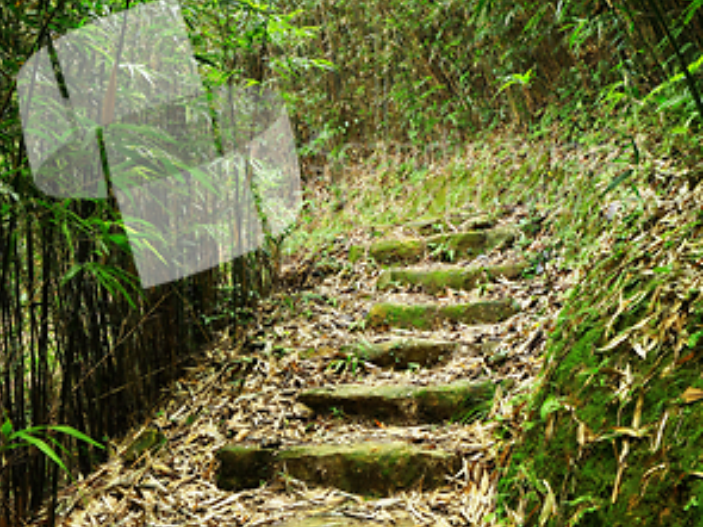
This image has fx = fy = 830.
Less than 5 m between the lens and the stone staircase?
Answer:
Yes
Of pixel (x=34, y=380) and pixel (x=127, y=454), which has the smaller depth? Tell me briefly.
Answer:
Should be pixel (x=34, y=380).
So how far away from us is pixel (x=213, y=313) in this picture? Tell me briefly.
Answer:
Depth: 4.26 m.
